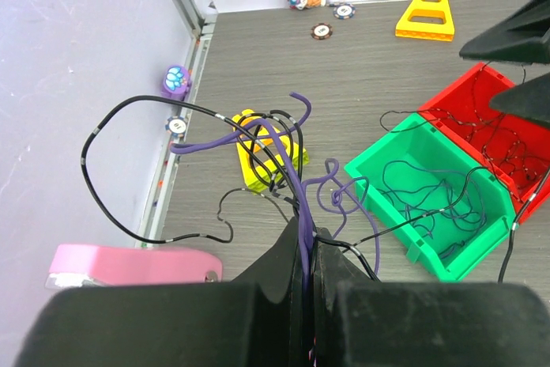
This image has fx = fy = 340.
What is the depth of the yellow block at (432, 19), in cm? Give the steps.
True size ≈ 8.4 cm
Edges: (402, 16), (452, 21)
Apparent size = √((452 - 402)² + (21 - 16)²) = 50 px
Depth = focal length · true size / apparent size = 340 · 8.4 / 50 = 57.1 cm
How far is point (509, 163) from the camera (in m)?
0.463
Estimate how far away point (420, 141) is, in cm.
44.6
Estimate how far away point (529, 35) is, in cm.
23.9
